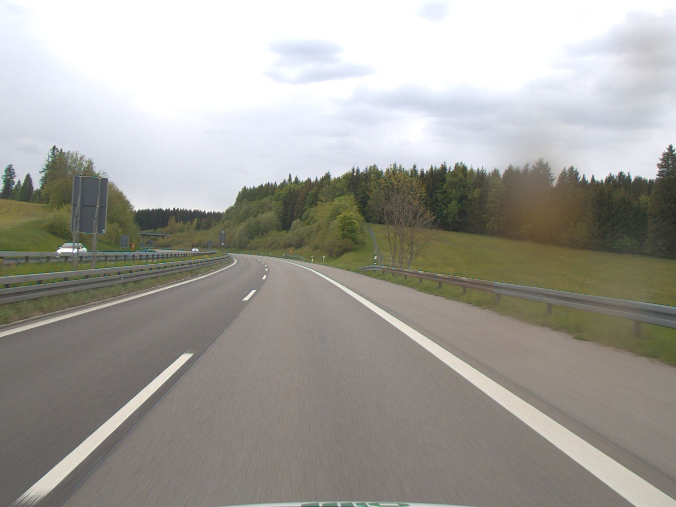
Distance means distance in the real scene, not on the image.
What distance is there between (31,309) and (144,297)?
8479mm

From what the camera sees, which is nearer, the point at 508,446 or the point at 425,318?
the point at 508,446

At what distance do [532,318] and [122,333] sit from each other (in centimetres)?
927

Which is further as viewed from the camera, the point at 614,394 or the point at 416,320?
the point at 416,320

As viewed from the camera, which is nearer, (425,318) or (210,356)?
(210,356)

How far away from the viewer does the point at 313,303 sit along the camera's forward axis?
68.0ft

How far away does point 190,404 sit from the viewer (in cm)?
683

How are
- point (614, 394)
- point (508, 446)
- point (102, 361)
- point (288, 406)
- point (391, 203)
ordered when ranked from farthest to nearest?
point (391, 203)
point (102, 361)
point (614, 394)
point (288, 406)
point (508, 446)

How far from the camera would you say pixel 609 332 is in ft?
41.4

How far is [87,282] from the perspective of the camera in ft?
66.0

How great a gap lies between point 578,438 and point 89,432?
411 centimetres

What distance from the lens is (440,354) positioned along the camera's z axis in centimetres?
1046

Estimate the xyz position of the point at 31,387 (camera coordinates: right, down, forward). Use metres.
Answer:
(-3.50, 1.46, 7.70)

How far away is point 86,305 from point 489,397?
14.5 meters

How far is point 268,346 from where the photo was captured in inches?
440

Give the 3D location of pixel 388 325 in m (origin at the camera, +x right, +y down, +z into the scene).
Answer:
(1.08, 1.47, 14.59)

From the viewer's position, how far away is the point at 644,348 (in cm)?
1104

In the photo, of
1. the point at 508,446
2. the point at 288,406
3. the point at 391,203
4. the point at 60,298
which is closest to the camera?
the point at 508,446

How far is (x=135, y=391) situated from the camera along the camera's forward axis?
7.50m

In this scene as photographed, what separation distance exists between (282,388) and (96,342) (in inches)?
210

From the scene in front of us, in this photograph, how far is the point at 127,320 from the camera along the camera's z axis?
605 inches

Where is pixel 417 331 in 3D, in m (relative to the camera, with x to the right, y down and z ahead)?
(1.56, 1.47, 13.53)

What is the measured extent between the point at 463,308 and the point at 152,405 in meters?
13.7
